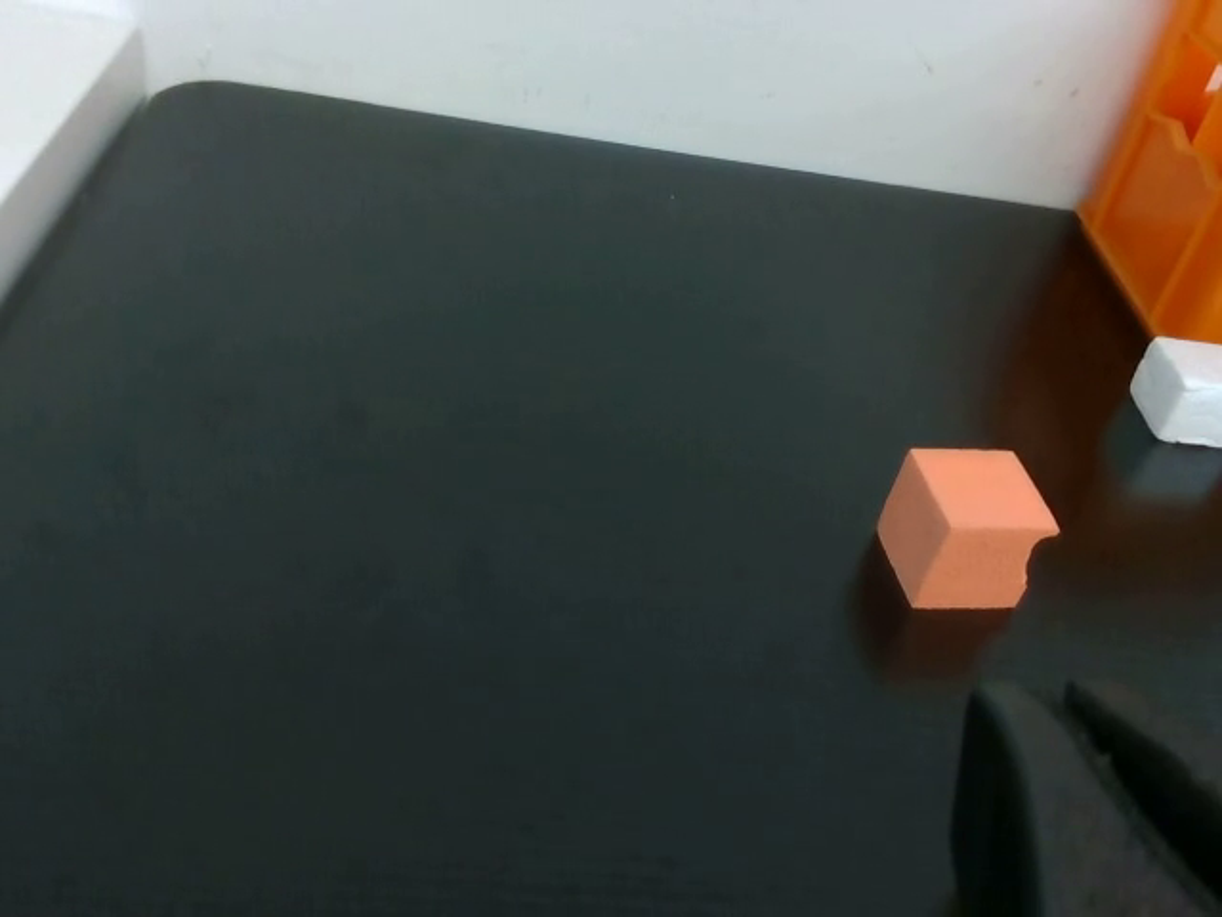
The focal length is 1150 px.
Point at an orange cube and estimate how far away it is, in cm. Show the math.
Location: (965, 514)
Endpoints: (879, 529), (1056, 529)
Span in pixels = 1056 - 879 = 177 px
Real span: about 5.9 cm
Depth = focal length * real span / span in pixels = 1150 * 5.9 / 177 = 38.3 cm
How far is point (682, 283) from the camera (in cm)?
52.2
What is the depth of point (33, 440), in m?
0.385
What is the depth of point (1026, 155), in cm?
61.0
